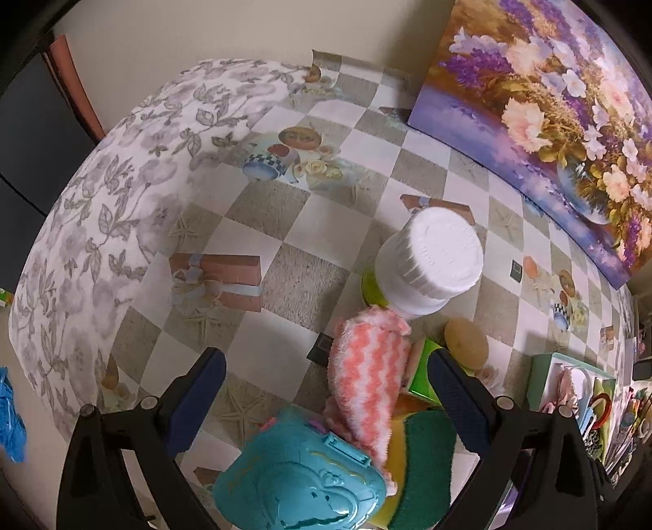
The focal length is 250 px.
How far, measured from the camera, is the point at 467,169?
275mm

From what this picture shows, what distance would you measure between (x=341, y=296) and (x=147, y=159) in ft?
1.016

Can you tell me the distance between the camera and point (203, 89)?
0.297m

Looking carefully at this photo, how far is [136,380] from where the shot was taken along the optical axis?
6.72 inches

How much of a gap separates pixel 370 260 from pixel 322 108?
233mm

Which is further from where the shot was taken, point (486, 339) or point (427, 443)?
point (486, 339)

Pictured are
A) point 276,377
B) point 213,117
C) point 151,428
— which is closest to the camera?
point 151,428

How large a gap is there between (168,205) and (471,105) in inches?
15.26

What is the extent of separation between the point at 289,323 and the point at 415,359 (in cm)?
10.4

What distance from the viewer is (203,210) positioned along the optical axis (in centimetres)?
22.5

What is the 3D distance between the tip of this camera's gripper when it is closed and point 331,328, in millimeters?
72

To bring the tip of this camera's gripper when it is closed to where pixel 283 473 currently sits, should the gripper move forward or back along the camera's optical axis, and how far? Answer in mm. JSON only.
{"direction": "back", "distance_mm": 37}

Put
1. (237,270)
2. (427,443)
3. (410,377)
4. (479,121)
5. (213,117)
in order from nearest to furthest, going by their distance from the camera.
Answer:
(427,443) < (410,377) < (237,270) < (479,121) < (213,117)

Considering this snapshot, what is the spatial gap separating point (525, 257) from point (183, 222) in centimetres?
40.0

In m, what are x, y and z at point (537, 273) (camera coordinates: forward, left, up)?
(0.237, -0.275, 0.008)

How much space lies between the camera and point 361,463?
103 mm

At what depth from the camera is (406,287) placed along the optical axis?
0.439 ft

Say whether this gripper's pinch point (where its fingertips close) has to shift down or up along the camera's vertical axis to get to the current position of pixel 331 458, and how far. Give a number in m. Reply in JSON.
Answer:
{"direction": "down", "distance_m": 0.052}

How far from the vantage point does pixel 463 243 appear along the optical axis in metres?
0.121

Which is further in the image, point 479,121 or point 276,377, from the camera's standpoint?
point 479,121

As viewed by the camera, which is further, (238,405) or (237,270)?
(237,270)

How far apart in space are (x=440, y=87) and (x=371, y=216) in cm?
21.2

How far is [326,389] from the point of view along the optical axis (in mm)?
188

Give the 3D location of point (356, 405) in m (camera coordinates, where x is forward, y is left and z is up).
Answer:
(0.149, -0.021, -0.082)

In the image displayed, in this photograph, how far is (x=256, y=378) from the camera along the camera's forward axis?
0.186 metres

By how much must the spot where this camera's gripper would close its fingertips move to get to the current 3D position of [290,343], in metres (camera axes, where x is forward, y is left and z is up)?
(0.066, 0.027, -0.016)

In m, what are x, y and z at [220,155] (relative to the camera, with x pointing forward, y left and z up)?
(0.250, 0.122, 0.147)
